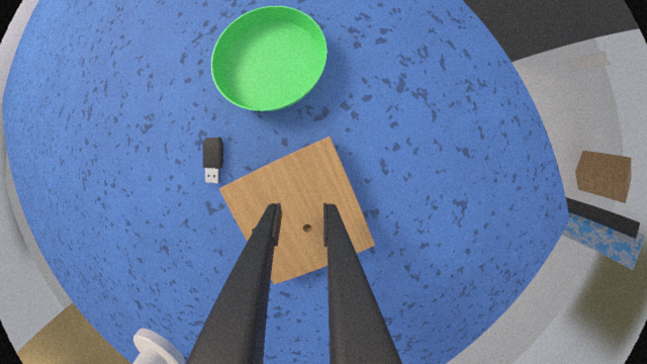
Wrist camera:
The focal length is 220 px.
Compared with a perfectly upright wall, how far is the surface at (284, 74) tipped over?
~90°

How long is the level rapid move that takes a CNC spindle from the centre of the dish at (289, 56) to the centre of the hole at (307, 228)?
~12.6 centimetres

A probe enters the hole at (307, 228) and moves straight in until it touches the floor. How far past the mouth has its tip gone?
~0.8 centimetres

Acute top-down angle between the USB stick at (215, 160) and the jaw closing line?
~86°

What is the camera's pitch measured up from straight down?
~10°

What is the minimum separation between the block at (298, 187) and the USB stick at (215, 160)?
~0.8 centimetres

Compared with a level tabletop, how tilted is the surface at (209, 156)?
~0°

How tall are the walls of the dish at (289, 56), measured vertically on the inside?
~1.9 centimetres

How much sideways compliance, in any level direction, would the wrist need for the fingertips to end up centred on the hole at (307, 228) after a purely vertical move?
~2.3 centimetres

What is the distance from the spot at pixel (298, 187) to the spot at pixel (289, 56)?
~10.1 centimetres

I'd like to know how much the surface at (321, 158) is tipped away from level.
~0°

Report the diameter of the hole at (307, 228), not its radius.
~0.6 centimetres

